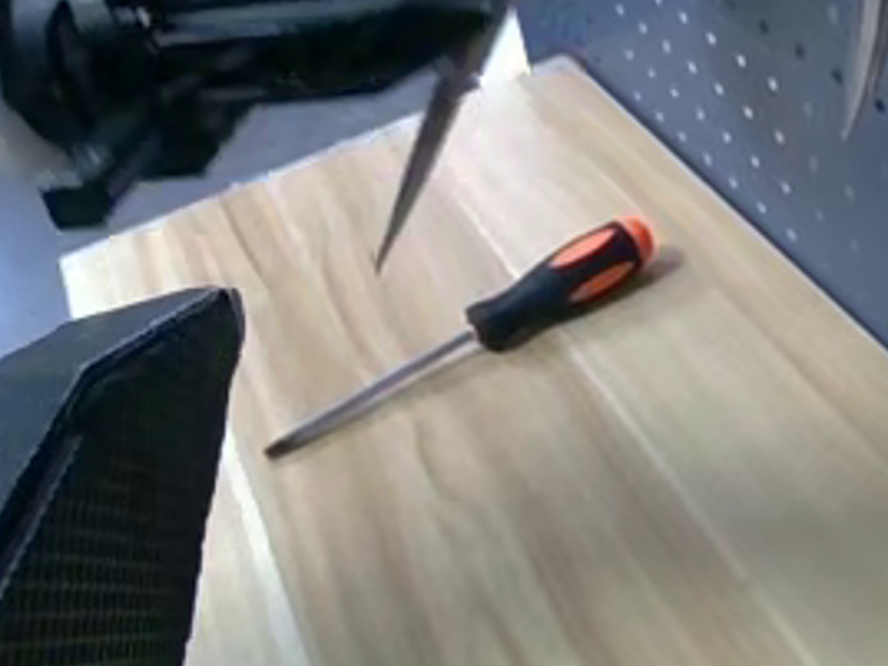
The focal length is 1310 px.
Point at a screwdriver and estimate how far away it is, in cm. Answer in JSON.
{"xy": [611, 253], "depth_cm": 54.8}
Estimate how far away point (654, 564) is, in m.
0.428
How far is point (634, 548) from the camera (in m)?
0.435
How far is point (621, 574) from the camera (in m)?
0.428
